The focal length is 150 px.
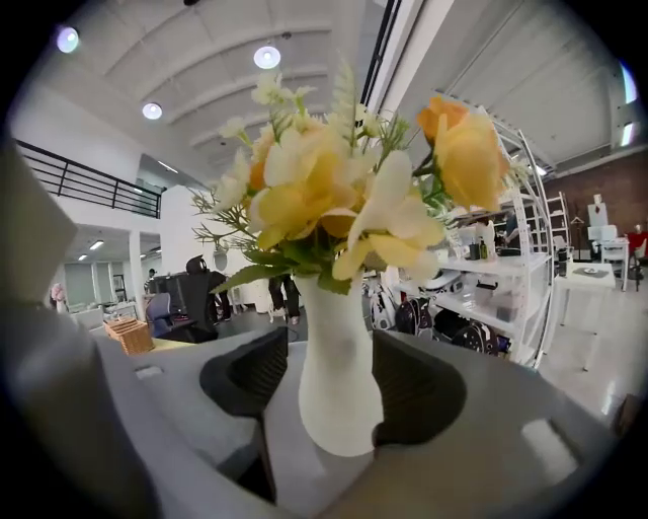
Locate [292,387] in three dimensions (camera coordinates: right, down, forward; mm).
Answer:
(-64, 241, 229)

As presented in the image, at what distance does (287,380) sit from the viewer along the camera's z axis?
24.6cm

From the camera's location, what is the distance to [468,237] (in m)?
1.25

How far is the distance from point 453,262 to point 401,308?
0.65 meters

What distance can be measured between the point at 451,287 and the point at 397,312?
0.65m

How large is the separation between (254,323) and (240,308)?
1011 millimetres

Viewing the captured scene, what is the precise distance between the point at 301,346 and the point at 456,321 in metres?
1.72

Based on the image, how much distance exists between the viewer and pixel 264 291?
2.85 meters

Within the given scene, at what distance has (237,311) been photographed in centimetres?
294.7

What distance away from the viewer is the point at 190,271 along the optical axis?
1232 mm

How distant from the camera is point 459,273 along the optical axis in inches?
51.12

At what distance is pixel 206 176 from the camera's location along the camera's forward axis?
5041 mm

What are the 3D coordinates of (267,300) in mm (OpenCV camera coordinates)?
(-1155, 862, 2836)

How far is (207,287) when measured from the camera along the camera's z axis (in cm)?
112.7

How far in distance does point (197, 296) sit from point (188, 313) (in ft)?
0.93

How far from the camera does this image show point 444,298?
4.309 feet

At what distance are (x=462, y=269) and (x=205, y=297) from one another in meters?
2.16

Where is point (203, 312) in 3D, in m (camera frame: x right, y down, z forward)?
(-1.073, 0.487, 1.077)
